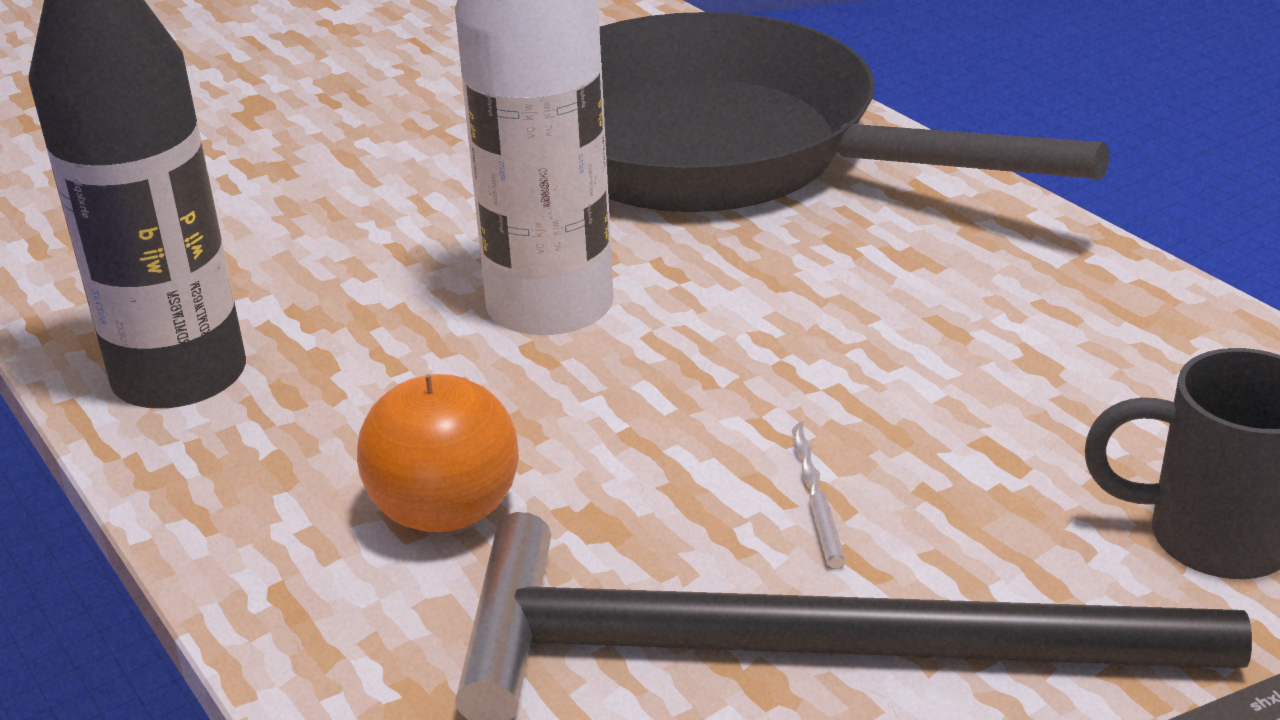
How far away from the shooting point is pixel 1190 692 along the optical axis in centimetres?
71.0

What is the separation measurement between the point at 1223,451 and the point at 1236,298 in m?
0.256

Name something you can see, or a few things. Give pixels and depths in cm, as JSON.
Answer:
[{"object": "mug", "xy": [1209, 463], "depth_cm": 74.0}, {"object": "hammer", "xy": [806, 625], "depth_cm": 72.2}]

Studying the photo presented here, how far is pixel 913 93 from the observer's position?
10.855ft

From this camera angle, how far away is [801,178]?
107.1 centimetres

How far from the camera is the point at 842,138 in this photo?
1.057 m

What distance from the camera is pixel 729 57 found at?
121.3 cm

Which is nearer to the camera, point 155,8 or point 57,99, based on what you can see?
point 57,99

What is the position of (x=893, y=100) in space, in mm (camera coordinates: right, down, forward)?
(502, -514, 3286)

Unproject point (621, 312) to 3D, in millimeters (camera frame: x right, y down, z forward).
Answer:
(-11, -28, 971)

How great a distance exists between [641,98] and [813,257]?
0.800ft

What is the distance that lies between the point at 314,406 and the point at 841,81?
1.502 ft

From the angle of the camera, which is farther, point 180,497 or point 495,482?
point 180,497

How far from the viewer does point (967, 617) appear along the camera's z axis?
718 mm

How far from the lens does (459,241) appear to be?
1.045 metres

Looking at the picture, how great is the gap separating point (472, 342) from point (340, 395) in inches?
3.31

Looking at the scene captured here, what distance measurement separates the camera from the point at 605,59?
119.9cm
